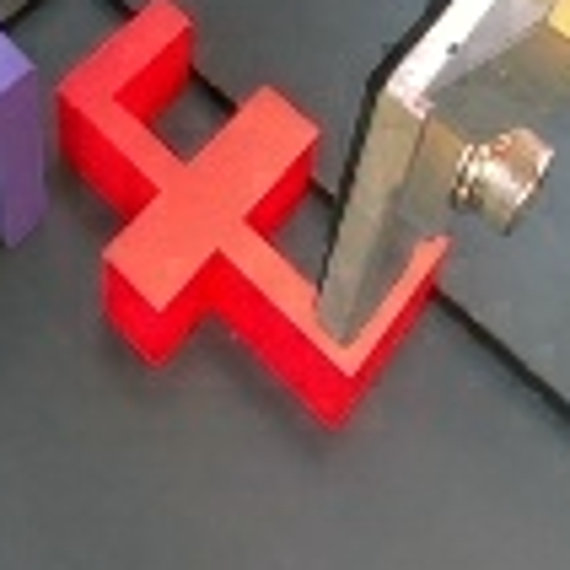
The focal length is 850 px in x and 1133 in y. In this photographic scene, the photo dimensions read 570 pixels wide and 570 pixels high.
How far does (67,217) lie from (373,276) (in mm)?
244

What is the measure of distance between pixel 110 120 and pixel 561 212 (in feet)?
0.59

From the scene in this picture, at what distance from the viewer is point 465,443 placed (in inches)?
13.53

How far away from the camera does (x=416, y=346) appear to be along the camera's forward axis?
361mm

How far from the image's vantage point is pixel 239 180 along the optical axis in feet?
1.13

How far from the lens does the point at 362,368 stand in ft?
1.04

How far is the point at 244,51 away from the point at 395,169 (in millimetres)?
279

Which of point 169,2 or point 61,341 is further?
point 169,2

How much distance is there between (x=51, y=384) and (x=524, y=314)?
0.19 meters

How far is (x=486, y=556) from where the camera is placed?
0.32m

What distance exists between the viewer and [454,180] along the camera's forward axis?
123 millimetres

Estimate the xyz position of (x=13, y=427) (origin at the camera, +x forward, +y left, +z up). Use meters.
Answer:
(0.310, 0.103, -0.041)

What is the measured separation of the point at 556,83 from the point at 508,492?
24.6cm

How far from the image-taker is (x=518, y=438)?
350mm

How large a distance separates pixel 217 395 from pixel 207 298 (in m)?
0.03

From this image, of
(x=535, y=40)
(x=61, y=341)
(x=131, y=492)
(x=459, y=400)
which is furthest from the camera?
(x=459, y=400)

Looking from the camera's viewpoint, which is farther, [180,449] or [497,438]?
[497,438]

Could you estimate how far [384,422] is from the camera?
0.34 meters

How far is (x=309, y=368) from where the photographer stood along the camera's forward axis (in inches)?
12.84

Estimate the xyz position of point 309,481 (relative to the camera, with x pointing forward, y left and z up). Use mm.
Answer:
(324, -8, -55)

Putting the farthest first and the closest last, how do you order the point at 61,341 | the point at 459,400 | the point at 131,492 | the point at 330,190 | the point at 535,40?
1. the point at 330,190
2. the point at 459,400
3. the point at 61,341
4. the point at 131,492
5. the point at 535,40

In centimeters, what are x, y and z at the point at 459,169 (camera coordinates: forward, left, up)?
(12.2, -2.3, 1.2)

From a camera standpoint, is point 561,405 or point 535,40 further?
point 561,405
